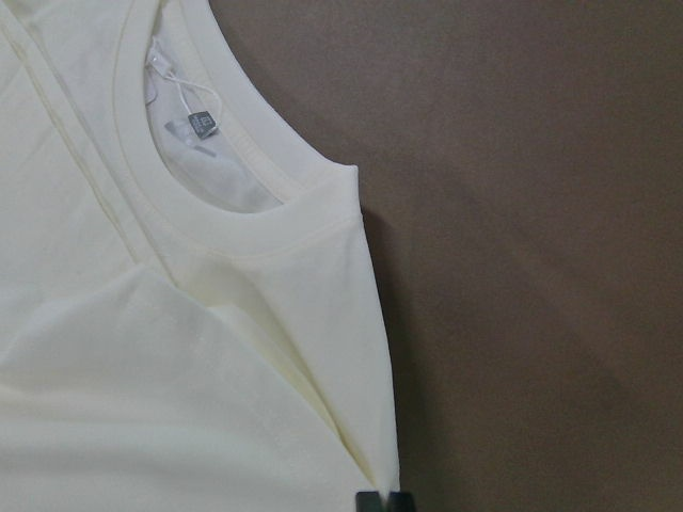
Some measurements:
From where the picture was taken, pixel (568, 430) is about 20 cm away.
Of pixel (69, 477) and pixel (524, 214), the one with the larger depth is pixel (69, 477).
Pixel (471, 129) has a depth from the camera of 23 cm.
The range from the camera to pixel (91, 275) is 28 cm.
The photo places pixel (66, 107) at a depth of 30 cm.
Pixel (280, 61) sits 26 cm from the camera.
